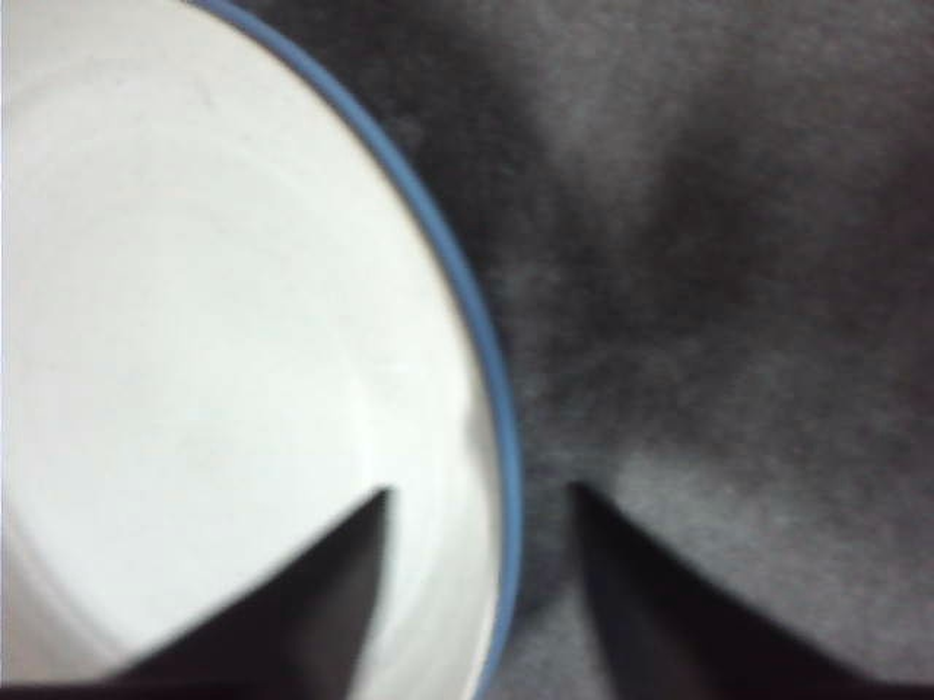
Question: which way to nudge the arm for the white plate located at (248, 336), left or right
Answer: Left

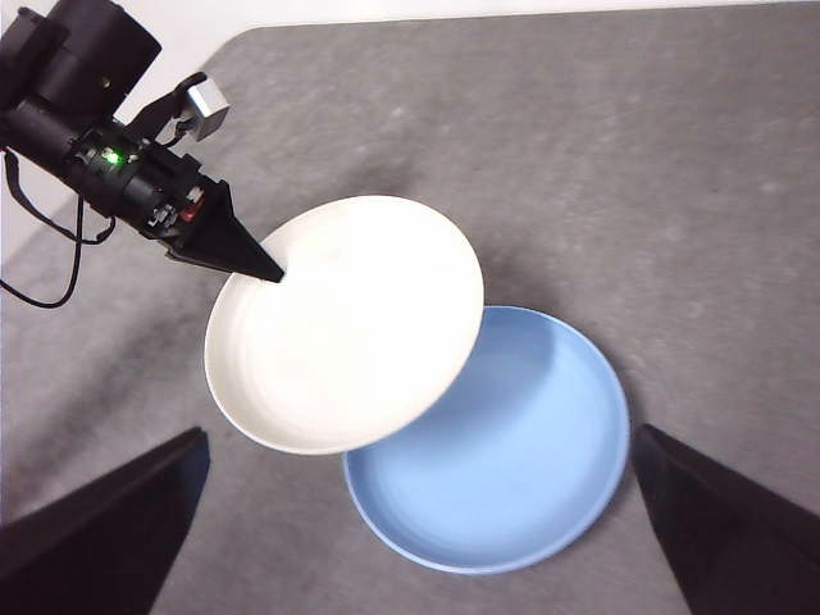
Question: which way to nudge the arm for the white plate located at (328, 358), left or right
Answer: Left

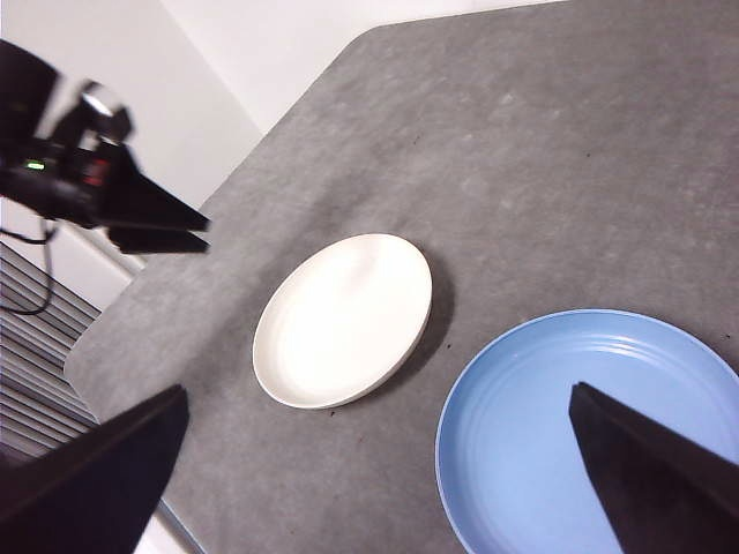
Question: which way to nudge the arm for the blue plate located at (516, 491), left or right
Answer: Right

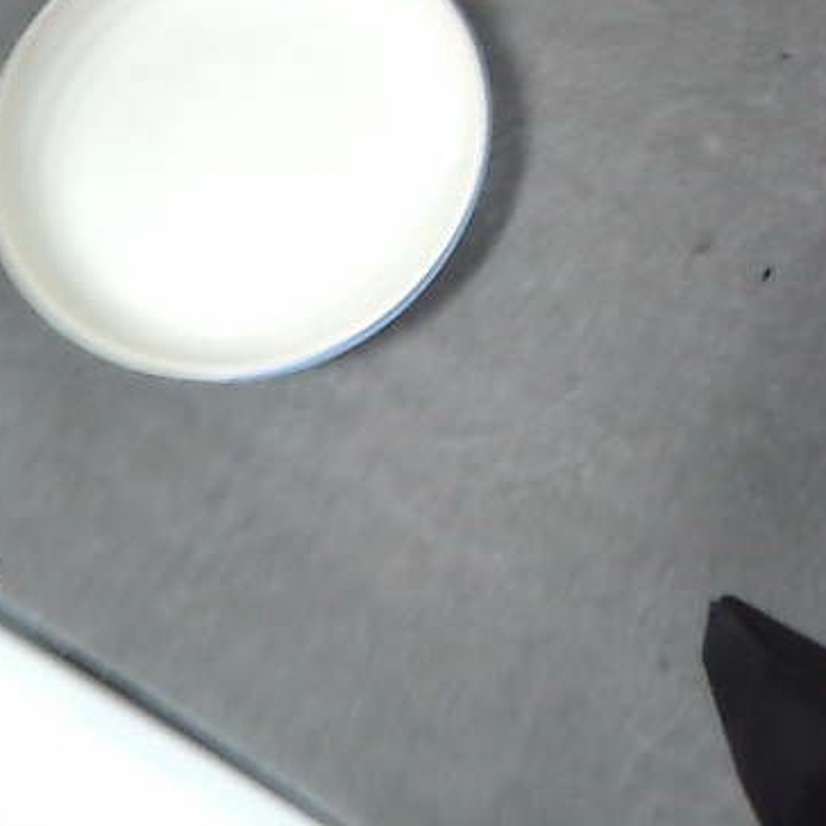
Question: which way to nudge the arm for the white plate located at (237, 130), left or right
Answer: Left

